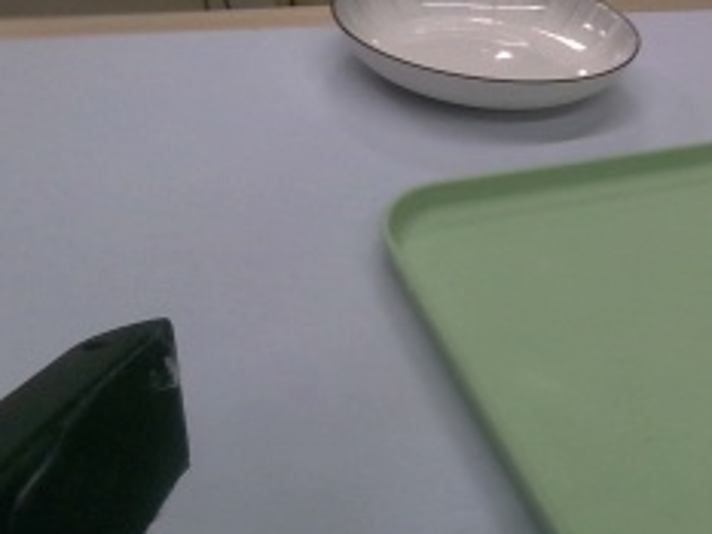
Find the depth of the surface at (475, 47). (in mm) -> approximately 418mm
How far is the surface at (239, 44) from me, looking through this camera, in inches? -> approximately 16.5in
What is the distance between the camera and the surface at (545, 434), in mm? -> approximately 196mm
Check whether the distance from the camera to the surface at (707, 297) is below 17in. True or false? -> true
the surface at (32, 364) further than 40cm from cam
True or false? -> false
